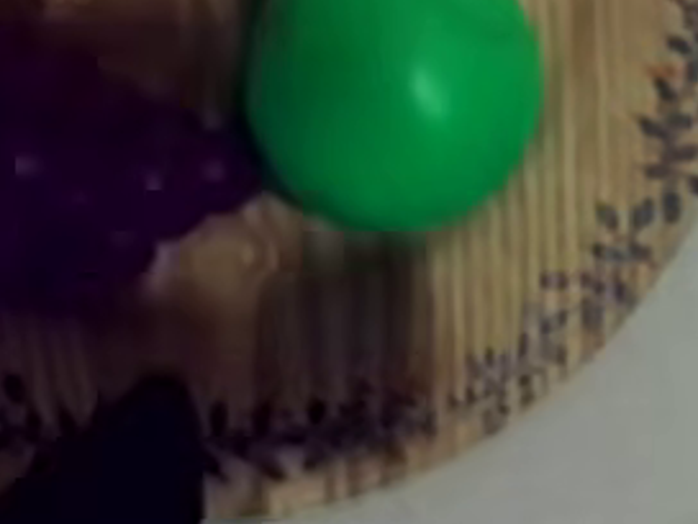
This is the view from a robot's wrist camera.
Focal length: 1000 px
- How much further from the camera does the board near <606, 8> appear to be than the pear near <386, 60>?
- Estimated 6.6 cm.
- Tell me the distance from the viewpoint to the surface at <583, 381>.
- Roughly 29.3 cm from the viewpoint.
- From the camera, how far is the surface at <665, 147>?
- I'd estimate 27.8 cm.
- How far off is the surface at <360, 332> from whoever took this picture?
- Its depth is about 27.1 cm.
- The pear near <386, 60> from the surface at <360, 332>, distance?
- The distance is about 8.8 cm.
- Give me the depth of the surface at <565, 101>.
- Somewhere near 27.4 cm.
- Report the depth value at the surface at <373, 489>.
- The surface at <373, 489> sits about 27.1 cm away.
